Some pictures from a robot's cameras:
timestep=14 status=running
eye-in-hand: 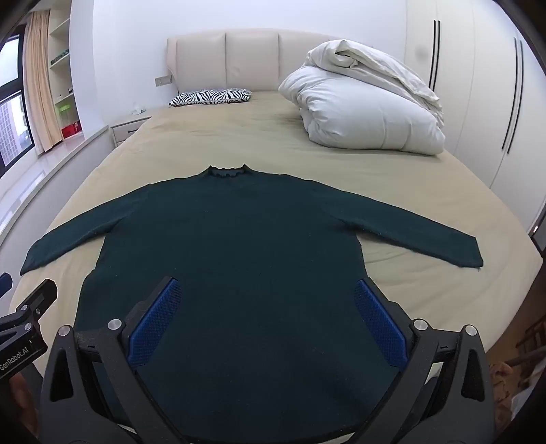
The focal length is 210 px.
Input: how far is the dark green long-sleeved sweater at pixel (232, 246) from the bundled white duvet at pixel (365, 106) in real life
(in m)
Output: Approximately 0.606m.
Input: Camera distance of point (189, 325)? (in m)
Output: Its depth is about 0.221m.
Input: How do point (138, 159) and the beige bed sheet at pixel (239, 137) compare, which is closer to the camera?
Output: The closer one is point (138, 159).
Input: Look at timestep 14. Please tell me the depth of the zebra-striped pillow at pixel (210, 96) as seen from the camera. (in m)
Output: Depth: 1.236m.
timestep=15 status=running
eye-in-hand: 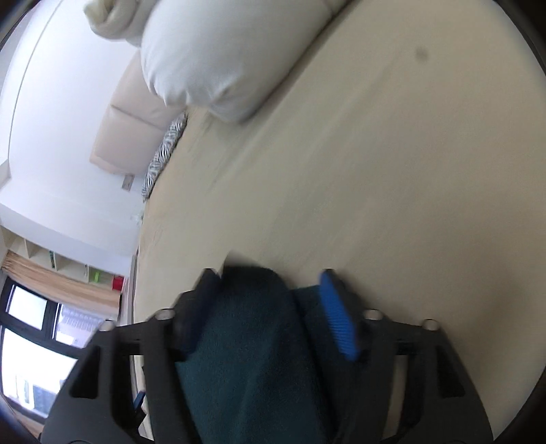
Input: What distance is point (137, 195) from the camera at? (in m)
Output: It's roughly 1.611m from the lens.
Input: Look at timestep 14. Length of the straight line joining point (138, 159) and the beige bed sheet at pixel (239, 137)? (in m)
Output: I get 0.360m.
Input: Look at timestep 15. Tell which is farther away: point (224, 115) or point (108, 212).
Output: Probably point (108, 212).
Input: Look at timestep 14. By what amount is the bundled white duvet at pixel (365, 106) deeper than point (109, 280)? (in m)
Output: Roughly 0.318m.
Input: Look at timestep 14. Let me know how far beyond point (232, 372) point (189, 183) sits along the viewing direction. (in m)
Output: Point (189, 183) is farther by 0.272m.
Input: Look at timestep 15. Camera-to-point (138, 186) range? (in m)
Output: The depth is 1.572m.
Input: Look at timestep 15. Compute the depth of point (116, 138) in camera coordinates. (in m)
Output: 1.147m from the camera.
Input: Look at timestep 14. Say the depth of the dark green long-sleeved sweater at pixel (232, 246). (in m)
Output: 0.315m from the camera.
